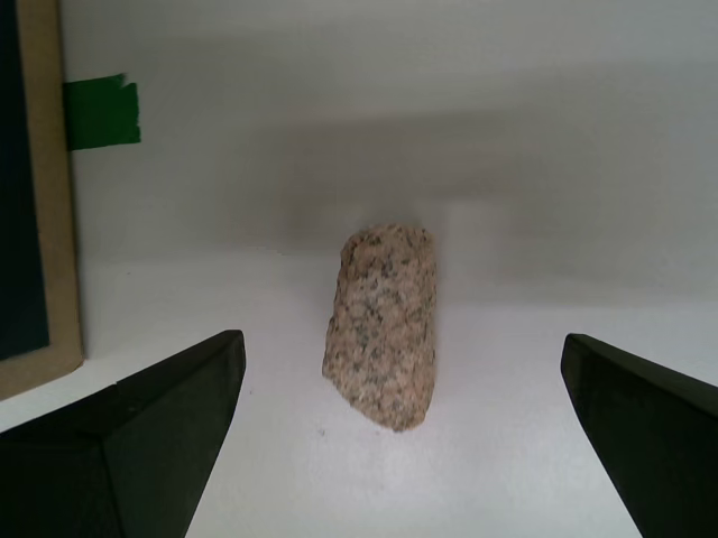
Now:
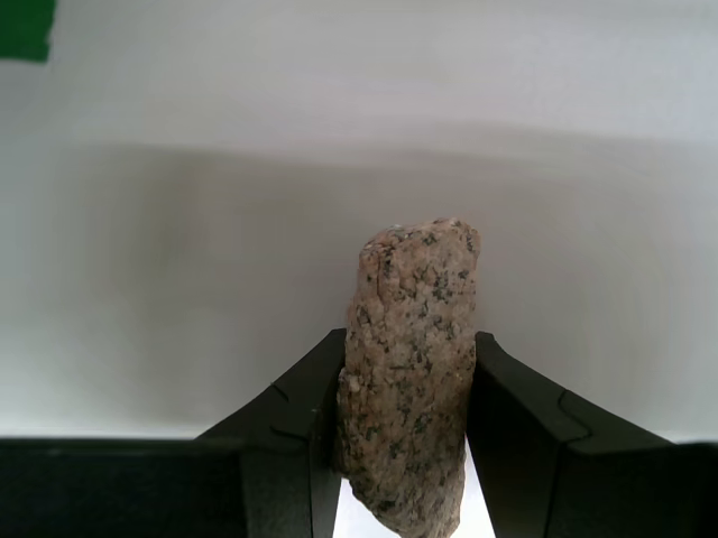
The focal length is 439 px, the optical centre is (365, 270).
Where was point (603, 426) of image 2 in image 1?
on the gripper
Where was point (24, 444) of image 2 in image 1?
on the gripper
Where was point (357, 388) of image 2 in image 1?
moved
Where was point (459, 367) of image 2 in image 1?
moved
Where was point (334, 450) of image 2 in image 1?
on the gripper
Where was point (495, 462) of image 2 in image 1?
on the gripper
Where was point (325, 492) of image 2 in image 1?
on the gripper
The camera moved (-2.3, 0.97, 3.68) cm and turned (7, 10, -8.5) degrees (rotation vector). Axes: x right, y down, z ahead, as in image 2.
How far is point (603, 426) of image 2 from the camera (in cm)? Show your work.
In image 1: it moves with the camera, so can't triangulate
Estimated depth ≈ 6.2 cm
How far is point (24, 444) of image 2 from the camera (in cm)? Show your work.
In image 1: it moves with the camera, so can't triangulate
Estimated depth ≈ 3.6 cm
